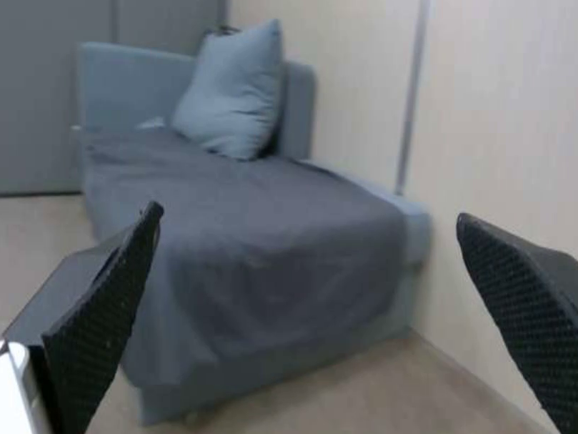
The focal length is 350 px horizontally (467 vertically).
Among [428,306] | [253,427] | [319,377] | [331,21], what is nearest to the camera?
[253,427]

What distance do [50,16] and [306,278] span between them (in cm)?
151.2

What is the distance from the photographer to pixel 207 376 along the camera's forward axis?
0.707 meters

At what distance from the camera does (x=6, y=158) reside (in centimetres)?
154.8

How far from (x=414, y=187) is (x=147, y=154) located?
0.826 m

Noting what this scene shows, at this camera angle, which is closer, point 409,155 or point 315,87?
point 409,155

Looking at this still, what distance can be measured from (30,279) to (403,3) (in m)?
1.299

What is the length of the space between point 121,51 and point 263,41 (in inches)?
31.06

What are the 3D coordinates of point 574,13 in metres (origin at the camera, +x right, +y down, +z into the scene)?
(0.572, -0.305, 0.715)

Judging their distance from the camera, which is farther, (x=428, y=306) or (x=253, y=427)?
(x=428, y=306)

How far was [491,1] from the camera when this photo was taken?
0.835m

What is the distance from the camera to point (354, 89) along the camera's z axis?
1.208 meters

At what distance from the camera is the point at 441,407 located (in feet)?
2.561

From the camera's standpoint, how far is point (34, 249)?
4.093ft

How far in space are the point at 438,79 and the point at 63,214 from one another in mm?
1567

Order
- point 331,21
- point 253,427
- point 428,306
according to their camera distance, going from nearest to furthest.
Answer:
point 253,427, point 428,306, point 331,21

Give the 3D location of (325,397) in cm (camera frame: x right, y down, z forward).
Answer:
(8.2, 30.5, 77.7)

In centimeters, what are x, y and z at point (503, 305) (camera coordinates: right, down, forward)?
(6.1, 1.9, 9.9)

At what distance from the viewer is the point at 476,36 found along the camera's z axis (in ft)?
2.850

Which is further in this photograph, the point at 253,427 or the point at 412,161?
the point at 412,161

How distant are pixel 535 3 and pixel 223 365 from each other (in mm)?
881

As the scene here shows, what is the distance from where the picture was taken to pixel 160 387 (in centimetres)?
65.6

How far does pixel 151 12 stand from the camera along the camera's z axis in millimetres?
1731
